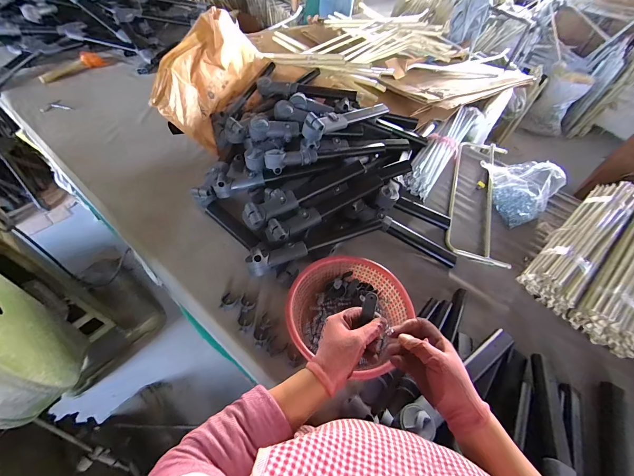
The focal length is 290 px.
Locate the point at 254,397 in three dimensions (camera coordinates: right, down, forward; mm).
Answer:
(-80, 203, 373)

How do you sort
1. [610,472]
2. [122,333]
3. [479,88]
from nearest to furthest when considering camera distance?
[610,472]
[122,333]
[479,88]

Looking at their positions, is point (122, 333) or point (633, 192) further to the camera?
point (122, 333)

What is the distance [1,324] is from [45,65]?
152.8cm

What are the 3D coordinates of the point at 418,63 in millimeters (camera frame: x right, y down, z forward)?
(537, -929, 1554)

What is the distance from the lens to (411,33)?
156.0cm

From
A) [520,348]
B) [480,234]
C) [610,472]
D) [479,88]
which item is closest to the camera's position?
[610,472]

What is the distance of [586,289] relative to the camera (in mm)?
852

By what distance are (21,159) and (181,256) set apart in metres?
1.741

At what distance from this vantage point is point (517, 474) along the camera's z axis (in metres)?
0.339

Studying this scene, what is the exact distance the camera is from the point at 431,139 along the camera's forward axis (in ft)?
3.965

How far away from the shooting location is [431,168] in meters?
1.104

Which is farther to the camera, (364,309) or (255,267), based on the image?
(255,267)

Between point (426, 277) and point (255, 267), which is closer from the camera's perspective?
point (255, 267)

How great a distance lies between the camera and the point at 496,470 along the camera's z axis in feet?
1.147

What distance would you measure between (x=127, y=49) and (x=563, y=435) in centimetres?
226.1

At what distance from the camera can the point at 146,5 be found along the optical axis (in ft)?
5.795

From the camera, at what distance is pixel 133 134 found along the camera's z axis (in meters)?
1.232

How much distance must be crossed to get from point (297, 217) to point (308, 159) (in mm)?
204

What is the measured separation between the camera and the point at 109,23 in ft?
5.036

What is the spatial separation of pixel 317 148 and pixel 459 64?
145.2 centimetres

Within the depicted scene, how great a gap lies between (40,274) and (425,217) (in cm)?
124.2

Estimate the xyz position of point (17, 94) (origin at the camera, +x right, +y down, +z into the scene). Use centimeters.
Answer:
(-130.9, -62.7, 127.7)
